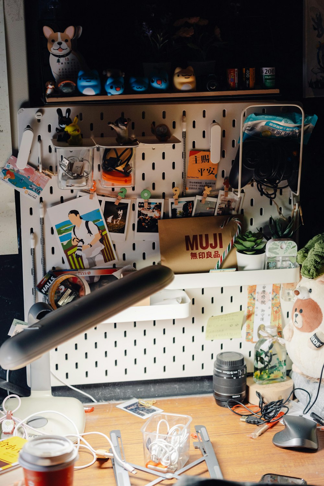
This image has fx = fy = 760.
The camera sees the clear acrylic storage box at pixel <166, 441> at a depth of 1.37 metres.
The packet of wet wipes at pixel <278, 126> has a depth from the camera of 1.45 metres.
The camera sees the corgi dog figurine at pixel <64, 53> at a depth of 1.40 metres.
From the viewpoint of this photo, the muji paper bag at pixel <196, 243> is 1.52 metres away.
Pixel <302, 352> lies at roughly 1.50 metres from the camera.
The distance from the camera to pixel <72, 4> comes out to 1.44 metres.
Pixel <130, 234> appears at a camera distance of 1.52 metres.
Along the camera's viewing axis, pixel <161, 383> is 1.58 metres out.
